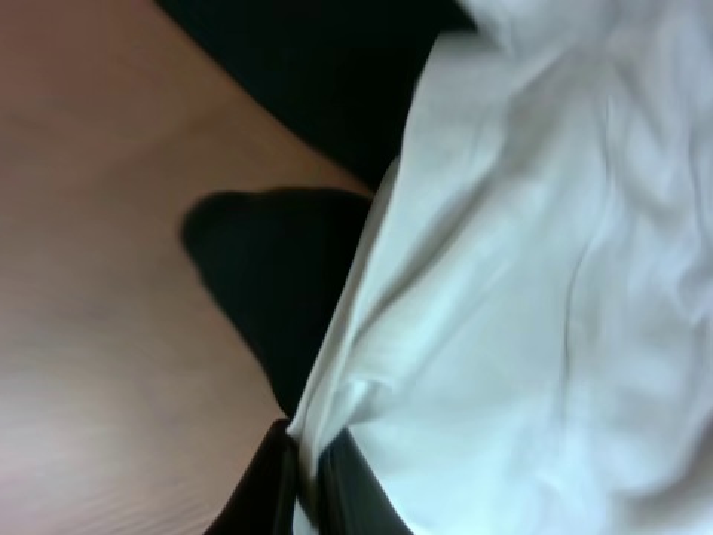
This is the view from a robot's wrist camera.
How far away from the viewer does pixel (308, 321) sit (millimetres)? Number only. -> 196
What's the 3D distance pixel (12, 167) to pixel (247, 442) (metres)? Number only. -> 0.160
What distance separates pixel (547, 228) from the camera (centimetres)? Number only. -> 19.1
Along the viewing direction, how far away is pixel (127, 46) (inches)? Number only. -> 8.1
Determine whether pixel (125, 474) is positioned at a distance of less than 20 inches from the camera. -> yes
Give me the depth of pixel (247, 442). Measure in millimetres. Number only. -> 196
